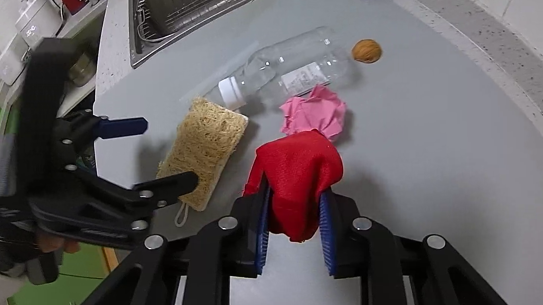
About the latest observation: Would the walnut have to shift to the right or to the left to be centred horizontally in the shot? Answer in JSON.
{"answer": "left"}
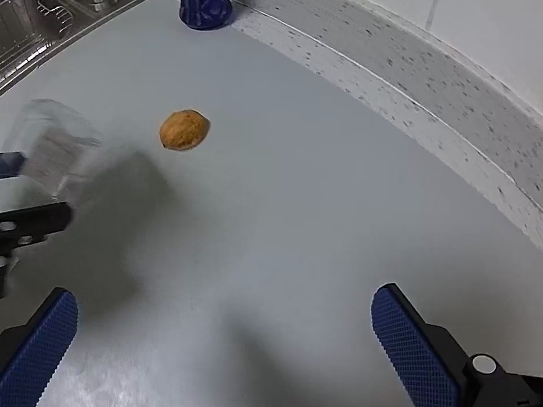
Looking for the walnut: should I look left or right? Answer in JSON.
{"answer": "left"}
